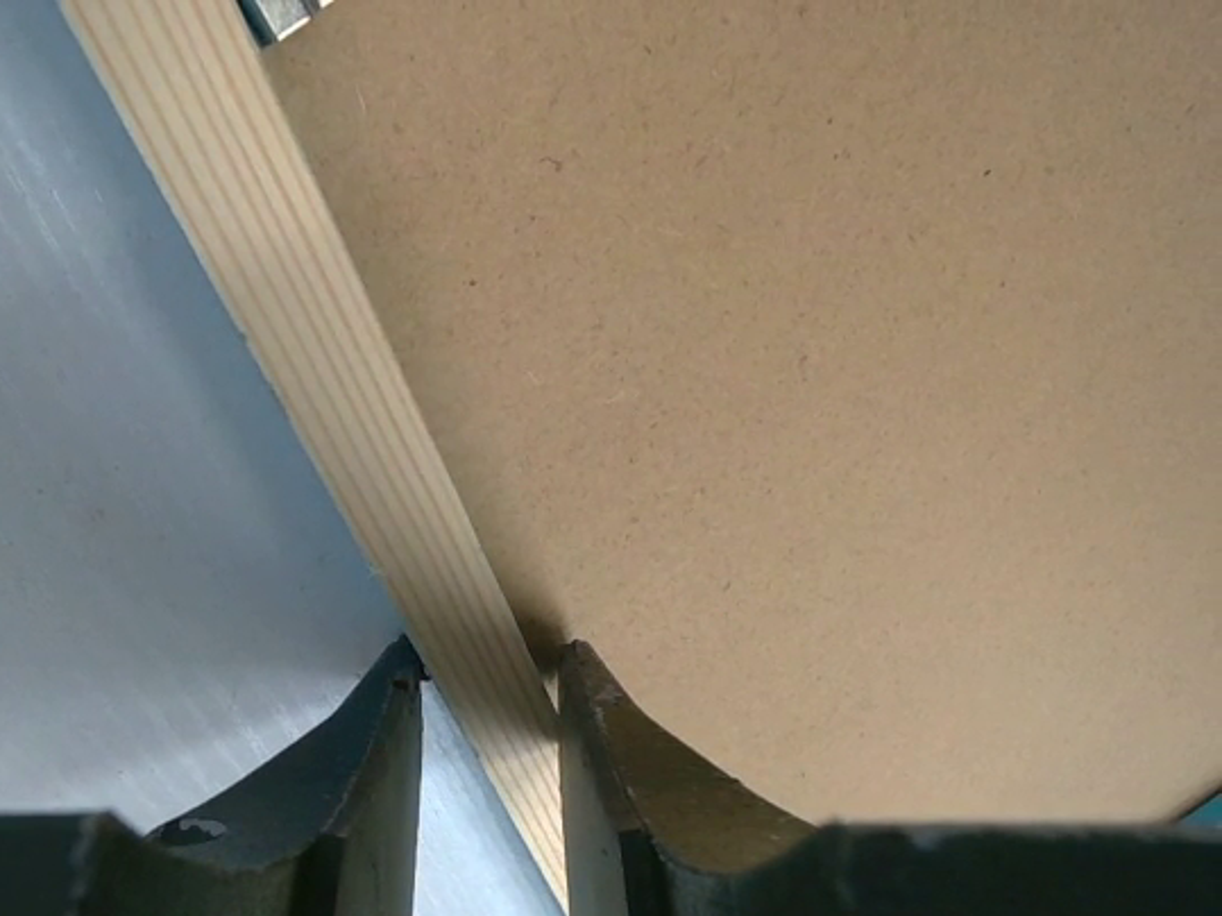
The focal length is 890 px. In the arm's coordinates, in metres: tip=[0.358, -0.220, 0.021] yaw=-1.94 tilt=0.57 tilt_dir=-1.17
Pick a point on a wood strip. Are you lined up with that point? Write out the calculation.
Wood strip: pixel (175, 62)
Spot straight below the gripper: (491, 660)
Offset right in the image ≈ -0.038 m
Offset up in the image ≈ 0.087 m
Image right, in the arm's axes = (cos(yaw), sin(yaw)) = (cos(-1.94), sin(-1.94)) = (-0.361, -0.933)
Image up, in the arm's axes = (-sin(yaw), cos(yaw)) = (0.933, -0.361)
Move = offset right × image right + offset up × image up = -0.038 × (-0.361, -0.933) + 0.087 × (0.933, -0.361) = (0.095, 0.004) m
Goal = tip + move = (0.358, -0.220) + (0.095, 0.004) = (0.453, -0.216) m
Distance to move = √(0.095² + 0.004²) = 0.095 m
Lined up (within 0.02 m)? 0.095 ≥ 0.02, so no
